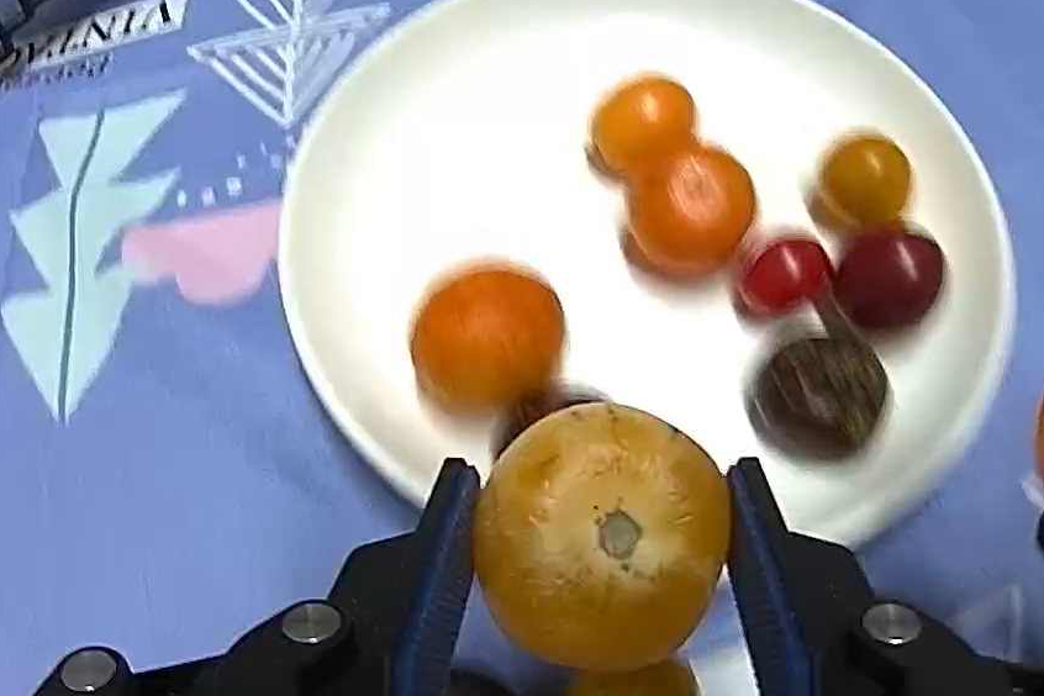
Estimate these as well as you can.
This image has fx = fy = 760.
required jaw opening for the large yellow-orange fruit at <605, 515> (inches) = 1.5
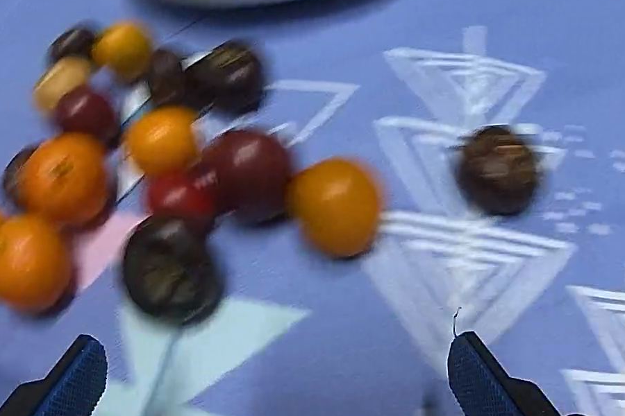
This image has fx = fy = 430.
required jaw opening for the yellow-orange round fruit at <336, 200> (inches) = 1.3
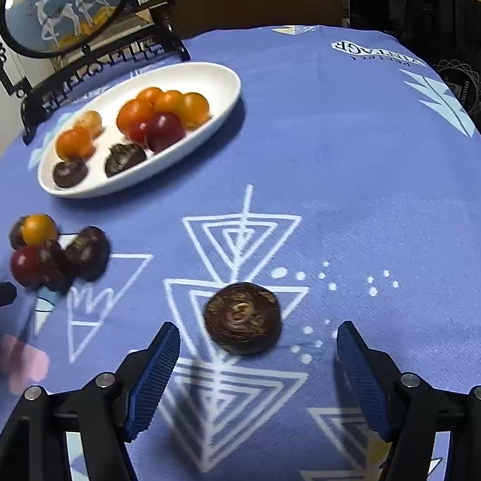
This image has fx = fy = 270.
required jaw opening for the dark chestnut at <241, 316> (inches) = 1.6
